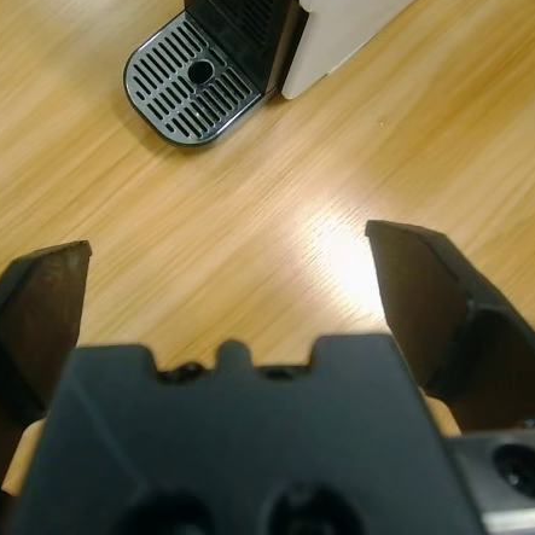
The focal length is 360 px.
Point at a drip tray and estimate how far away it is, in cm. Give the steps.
Pixel: (184, 82)
Opposite edges: (147, 42), (224, 130)
Span in pixels = √((224 − 147)² + (130 − 42)²) = 117 px
Actual span ≈ 8.5 cm
Distance = focal length × actual span ÷ span in pixels = 360 × 8.5 ÷ 117 = 26.2 cm
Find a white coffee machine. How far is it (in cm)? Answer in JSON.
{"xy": [267, 24], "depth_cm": 20.2}
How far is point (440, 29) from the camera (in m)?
0.30
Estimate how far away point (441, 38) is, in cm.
29.7
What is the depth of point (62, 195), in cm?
27.2
